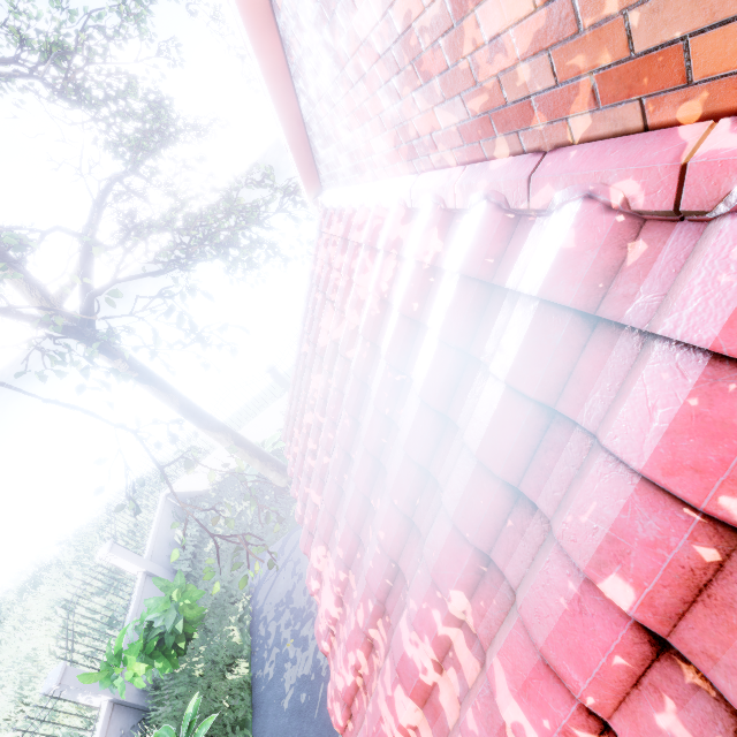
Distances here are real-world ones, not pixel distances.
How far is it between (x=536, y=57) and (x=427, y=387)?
164cm

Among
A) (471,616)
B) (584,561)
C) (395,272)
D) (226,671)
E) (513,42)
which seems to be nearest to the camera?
(584,561)

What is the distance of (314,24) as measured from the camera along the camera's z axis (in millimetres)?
2693

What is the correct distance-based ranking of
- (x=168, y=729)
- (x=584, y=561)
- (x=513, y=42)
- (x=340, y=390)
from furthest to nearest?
(x=168, y=729) > (x=340, y=390) > (x=513, y=42) > (x=584, y=561)

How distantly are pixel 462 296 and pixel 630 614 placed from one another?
1.57 metres

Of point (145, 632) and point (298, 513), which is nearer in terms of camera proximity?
point (298, 513)

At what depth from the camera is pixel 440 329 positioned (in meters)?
2.27

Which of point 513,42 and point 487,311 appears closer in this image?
point 513,42

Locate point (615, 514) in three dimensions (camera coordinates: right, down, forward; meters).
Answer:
(0.80, 0.47, 1.19)

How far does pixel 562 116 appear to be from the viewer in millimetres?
1507

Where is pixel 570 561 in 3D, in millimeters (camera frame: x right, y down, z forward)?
(740, 706, 1349)

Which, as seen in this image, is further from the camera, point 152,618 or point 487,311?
point 152,618

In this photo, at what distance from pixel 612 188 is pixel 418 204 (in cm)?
169

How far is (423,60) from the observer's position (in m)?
1.98

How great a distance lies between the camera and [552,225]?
1610mm

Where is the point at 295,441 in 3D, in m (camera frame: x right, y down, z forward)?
(-1.26, 1.26, 6.33)

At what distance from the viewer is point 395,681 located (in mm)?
2412

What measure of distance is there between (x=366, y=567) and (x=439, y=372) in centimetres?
179

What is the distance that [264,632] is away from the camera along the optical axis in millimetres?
8609

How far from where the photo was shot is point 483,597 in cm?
184

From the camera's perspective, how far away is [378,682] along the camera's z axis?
104 inches

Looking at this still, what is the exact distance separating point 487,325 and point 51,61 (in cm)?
1036

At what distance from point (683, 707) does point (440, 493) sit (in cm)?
133
